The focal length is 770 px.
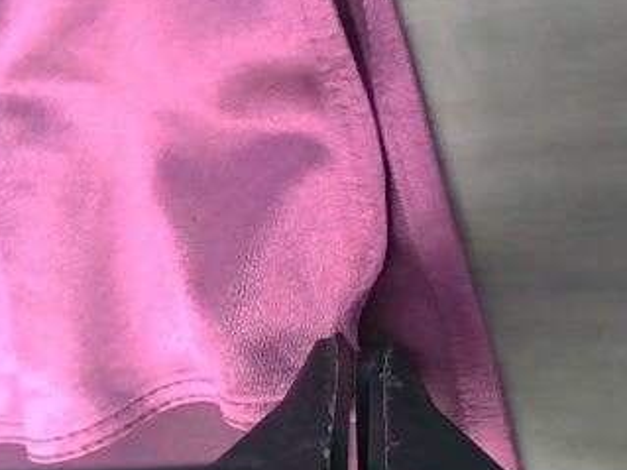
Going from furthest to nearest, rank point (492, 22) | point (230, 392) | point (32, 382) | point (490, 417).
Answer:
point (32, 382) > point (230, 392) > point (490, 417) > point (492, 22)

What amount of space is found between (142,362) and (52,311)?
2.6 centimetres

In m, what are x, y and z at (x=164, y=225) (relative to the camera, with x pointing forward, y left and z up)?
(0.167, 0.031, 0.002)

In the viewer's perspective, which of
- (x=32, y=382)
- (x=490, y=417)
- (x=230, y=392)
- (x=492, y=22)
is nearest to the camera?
(x=492, y=22)

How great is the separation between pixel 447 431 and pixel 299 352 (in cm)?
6.6

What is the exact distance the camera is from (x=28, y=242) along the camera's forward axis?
0.19 meters

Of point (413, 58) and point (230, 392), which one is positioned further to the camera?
point (230, 392)

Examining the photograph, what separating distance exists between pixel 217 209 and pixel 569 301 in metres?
0.07

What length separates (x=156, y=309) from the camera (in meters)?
0.18

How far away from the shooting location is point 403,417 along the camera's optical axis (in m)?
0.10

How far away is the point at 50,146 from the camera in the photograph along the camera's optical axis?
178 mm

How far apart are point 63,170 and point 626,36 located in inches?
4.84

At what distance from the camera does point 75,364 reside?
7.63 inches

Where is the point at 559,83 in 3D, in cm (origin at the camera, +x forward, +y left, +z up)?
(11.8, -3.8, 2.4)

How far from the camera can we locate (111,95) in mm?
166

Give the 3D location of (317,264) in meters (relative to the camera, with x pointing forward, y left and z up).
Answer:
(0.151, -0.001, -0.006)

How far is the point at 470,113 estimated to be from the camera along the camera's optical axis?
127mm

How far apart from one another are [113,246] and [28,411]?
2.30 inches

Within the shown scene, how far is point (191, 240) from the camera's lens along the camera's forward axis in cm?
16.4

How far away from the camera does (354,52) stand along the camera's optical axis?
0.443 feet

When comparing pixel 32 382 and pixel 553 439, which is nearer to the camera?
pixel 553 439

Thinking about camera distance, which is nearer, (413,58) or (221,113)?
(413,58)

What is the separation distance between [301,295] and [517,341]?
44 mm
